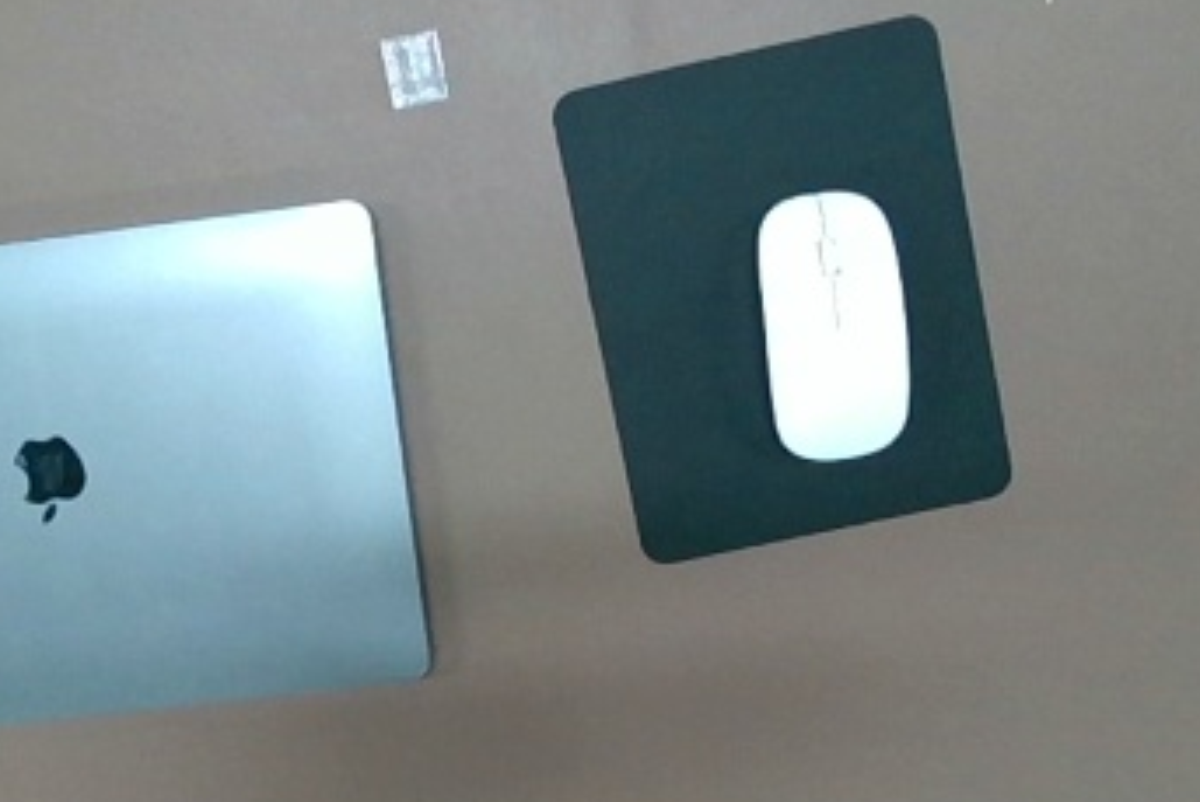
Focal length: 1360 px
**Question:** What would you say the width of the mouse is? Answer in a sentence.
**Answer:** I'd estimate 5.9 centimetres.

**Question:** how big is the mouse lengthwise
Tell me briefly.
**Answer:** Approximately 11.4 centimetres.

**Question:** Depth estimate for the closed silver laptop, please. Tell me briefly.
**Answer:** Somewhere near 58.9 centimetres.

